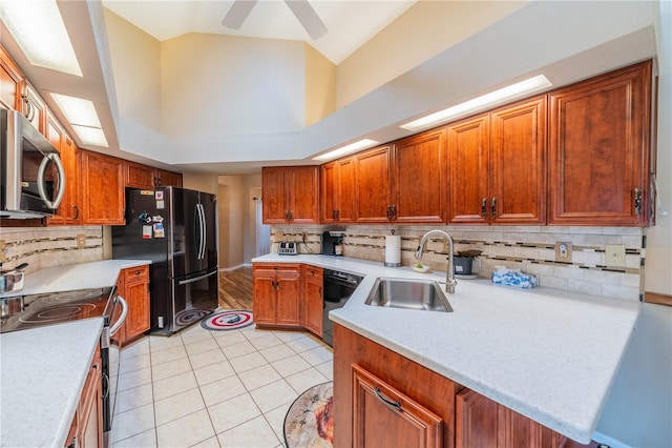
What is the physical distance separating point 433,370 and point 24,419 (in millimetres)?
1082

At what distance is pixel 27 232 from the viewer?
2.29 meters

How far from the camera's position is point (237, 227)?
7.15 m

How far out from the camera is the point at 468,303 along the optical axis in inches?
55.7

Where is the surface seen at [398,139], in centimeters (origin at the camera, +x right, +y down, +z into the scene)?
(56, -76, 238)

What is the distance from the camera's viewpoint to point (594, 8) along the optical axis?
112 cm

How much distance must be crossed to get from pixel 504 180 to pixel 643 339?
3.64ft

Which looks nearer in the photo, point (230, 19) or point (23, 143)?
point (23, 143)

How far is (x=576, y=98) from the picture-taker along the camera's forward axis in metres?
1.41

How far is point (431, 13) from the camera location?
8.29 feet

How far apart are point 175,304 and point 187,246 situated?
2.23ft

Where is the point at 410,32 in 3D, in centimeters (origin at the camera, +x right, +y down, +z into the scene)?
(78, -201, 277)

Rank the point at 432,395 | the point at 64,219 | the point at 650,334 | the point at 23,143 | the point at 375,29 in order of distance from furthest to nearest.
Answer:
the point at 375,29
the point at 64,219
the point at 650,334
the point at 23,143
the point at 432,395

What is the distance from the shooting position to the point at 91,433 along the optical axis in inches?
41.4

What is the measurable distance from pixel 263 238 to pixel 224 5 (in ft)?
17.5

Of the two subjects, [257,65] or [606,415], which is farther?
[257,65]

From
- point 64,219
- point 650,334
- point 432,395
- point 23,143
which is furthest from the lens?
point 64,219

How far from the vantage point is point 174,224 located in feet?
10.1

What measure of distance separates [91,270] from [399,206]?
9.67ft

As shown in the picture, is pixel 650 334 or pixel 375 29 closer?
pixel 650 334

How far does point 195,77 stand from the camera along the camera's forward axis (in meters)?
3.54

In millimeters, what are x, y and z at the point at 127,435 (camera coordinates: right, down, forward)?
(-1299, 1319, 1646)

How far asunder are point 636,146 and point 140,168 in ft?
14.3
